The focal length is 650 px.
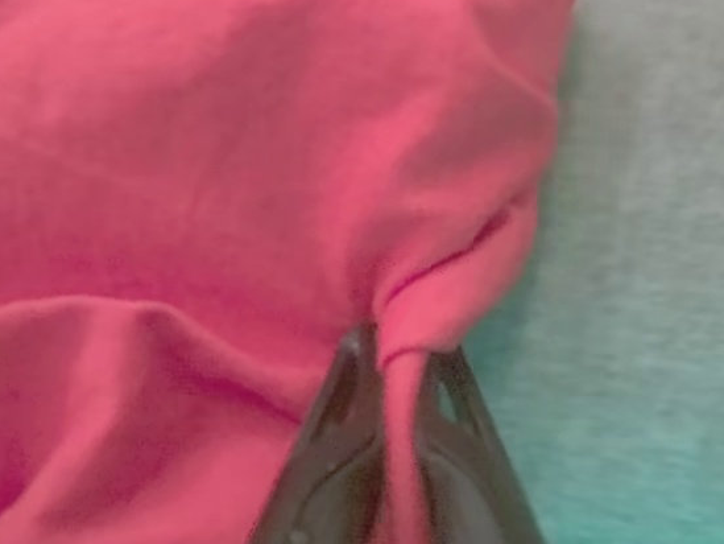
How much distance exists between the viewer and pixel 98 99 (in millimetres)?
99

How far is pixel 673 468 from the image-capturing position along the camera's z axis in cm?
9.1

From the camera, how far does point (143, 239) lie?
102mm

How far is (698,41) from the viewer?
0.398 ft

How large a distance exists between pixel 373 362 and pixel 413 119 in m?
0.03

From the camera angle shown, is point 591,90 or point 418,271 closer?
point 418,271

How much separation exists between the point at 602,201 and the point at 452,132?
37mm

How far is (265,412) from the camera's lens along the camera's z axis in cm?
9.6

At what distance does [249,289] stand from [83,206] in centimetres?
2.9

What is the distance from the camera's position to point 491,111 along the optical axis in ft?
0.30

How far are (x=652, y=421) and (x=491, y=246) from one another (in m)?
0.04

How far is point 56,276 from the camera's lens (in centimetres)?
10.5

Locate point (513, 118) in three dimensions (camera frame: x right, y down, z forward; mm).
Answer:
(22, -22, 93)

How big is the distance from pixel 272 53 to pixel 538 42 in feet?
0.13

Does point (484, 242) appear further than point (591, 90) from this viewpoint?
No

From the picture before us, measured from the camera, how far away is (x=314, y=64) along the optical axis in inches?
3.72

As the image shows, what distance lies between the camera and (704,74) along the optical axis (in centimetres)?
11.8

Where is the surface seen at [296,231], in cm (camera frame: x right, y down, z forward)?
(-1.0, -0.6, 9.9)

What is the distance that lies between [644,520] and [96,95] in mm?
101

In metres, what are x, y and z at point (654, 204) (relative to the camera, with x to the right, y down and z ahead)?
(0.050, -0.012, 0.109)
